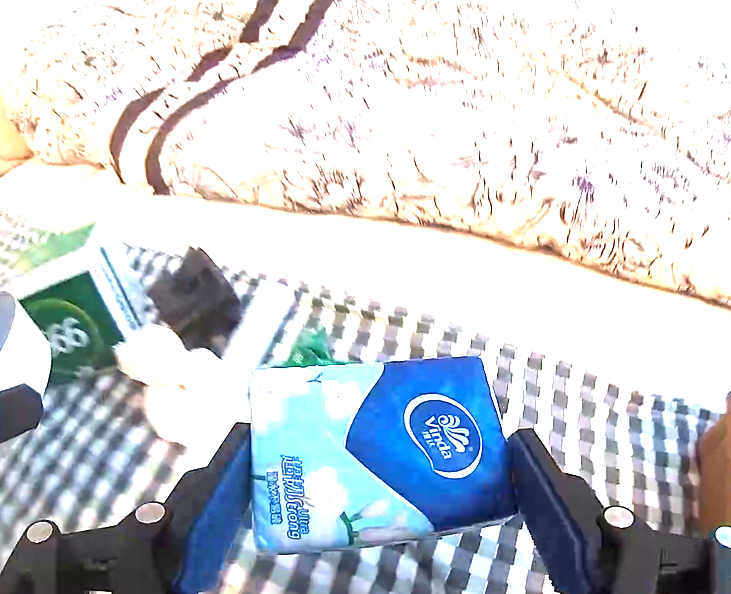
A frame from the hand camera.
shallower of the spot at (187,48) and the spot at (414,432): The spot at (414,432).
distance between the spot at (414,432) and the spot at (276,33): 70.5 cm.
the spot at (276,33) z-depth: 59.1 cm.
